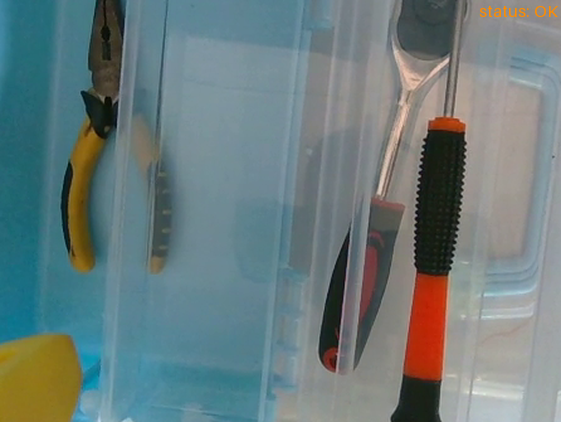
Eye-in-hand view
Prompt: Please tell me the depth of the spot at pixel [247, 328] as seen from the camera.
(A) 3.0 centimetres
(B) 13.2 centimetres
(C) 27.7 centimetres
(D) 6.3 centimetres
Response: C

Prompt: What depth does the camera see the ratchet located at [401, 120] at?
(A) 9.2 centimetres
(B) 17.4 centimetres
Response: B

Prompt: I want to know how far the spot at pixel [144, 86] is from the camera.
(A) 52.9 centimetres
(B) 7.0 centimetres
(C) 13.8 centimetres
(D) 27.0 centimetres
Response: D

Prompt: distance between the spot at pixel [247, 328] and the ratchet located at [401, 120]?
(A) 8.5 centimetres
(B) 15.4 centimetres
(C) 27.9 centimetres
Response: B

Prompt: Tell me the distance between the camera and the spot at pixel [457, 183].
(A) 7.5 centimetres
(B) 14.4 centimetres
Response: B

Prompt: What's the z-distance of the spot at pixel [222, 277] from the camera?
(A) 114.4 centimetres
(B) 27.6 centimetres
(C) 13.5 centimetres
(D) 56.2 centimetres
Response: B

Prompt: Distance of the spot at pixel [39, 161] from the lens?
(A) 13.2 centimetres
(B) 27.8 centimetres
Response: B

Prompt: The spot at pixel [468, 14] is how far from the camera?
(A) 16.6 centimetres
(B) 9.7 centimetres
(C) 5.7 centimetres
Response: A

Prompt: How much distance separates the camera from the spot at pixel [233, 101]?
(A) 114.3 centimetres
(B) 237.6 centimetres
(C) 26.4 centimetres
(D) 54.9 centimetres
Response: C

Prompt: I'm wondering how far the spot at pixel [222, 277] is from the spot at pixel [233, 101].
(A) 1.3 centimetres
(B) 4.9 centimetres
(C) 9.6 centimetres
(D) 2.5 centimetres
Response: C

